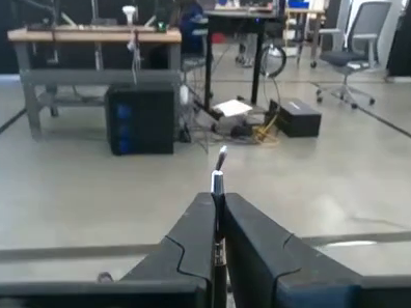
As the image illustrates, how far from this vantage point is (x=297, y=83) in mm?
4457

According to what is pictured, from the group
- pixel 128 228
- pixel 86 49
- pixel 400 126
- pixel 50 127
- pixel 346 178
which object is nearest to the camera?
pixel 128 228

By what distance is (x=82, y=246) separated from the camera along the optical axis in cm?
153.5

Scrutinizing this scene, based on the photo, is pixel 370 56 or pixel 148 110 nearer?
pixel 148 110

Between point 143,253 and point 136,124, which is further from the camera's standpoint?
point 136,124

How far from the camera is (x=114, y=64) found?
2604 mm

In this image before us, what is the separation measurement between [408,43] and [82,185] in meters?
4.66

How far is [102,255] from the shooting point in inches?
58.54

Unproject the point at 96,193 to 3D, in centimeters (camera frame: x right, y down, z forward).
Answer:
(-63.6, 23.0, 194.9)

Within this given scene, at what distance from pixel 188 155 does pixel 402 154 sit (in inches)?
65.96

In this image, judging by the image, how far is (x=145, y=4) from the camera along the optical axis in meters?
2.70

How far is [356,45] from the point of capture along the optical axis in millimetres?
3698

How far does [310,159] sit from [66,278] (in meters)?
1.86

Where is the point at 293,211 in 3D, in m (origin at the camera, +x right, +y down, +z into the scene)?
(0.482, 0.321, 1.884)

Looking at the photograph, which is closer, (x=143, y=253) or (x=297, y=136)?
(x=143, y=253)

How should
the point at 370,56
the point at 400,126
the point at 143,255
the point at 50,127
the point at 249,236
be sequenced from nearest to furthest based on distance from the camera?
the point at 249,236, the point at 143,255, the point at 50,127, the point at 400,126, the point at 370,56

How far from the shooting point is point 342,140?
288.3cm

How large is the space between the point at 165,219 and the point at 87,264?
1.522 ft

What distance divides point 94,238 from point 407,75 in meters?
4.92

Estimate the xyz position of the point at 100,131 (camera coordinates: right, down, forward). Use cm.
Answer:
(-89.3, -18.4, 281.8)

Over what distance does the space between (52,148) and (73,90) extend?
606mm

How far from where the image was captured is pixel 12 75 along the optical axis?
4.13 metres

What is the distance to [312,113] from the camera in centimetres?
291.6
